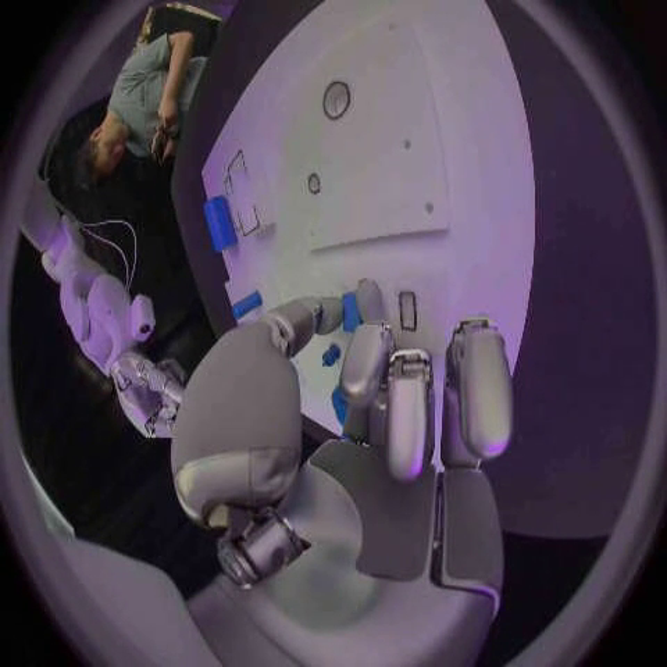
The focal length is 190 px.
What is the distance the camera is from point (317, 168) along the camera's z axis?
0.12m

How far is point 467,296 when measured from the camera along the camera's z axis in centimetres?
10.3

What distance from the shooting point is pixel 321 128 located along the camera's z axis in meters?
0.10

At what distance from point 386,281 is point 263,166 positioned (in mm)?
143

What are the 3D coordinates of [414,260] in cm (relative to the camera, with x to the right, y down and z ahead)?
(5.0, -3.8, 11.3)

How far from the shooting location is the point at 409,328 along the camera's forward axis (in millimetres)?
132

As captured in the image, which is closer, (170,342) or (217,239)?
(217,239)

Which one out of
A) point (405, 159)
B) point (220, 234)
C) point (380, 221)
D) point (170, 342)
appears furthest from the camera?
point (170, 342)

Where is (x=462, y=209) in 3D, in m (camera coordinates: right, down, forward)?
(0.071, -0.057, 0.085)

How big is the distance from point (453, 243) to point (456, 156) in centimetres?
4.2

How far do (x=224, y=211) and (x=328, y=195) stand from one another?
168 mm

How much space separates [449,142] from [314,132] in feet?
0.30

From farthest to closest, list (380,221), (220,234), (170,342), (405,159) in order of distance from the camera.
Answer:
(170,342) → (220,234) → (380,221) → (405,159)

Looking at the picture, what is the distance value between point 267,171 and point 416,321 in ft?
0.56

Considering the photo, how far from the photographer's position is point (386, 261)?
0.410 ft

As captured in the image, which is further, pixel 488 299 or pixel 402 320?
pixel 402 320

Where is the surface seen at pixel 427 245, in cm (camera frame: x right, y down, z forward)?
(5.6, -4.4, 10.6)

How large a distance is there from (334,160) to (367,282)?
0.241 feet

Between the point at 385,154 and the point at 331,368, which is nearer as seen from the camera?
the point at 385,154

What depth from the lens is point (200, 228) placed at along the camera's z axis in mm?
308

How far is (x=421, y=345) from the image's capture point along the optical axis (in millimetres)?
131

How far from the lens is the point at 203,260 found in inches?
14.33

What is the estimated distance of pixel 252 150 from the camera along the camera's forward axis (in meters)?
0.14
